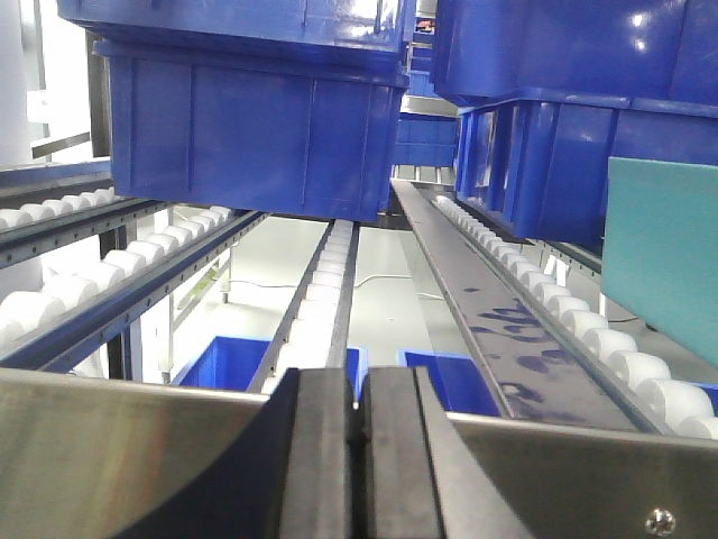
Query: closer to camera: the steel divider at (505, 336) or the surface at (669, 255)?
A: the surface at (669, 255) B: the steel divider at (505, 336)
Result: B
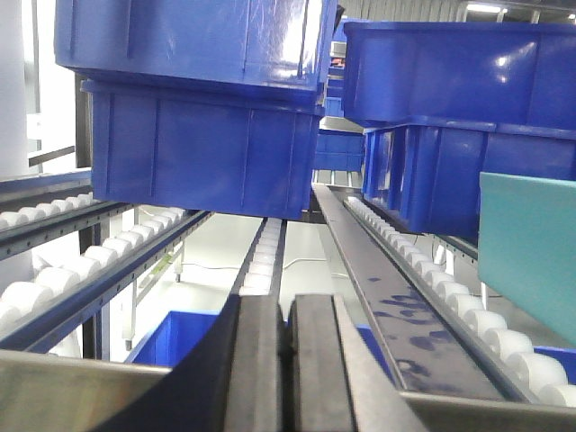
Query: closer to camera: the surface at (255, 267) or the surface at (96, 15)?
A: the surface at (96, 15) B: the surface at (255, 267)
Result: B
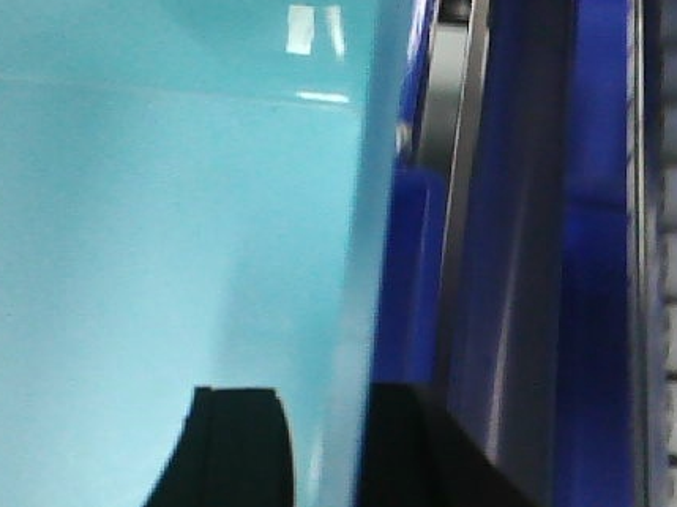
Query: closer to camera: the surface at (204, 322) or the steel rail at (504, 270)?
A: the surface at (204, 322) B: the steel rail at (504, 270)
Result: A
